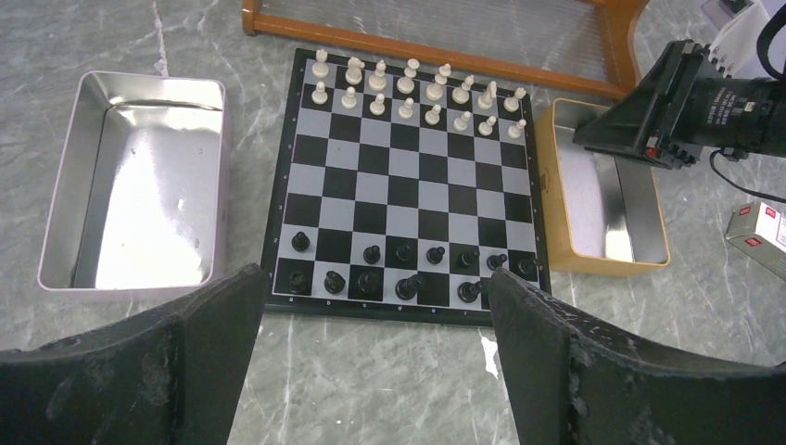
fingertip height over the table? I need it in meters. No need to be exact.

0.23 metres.

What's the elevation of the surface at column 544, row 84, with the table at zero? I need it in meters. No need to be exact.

0.00 metres.

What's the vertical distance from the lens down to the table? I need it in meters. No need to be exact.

0.37 metres.

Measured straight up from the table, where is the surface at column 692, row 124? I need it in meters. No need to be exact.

0.15 metres.

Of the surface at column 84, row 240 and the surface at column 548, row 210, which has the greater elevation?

The surface at column 548, row 210.

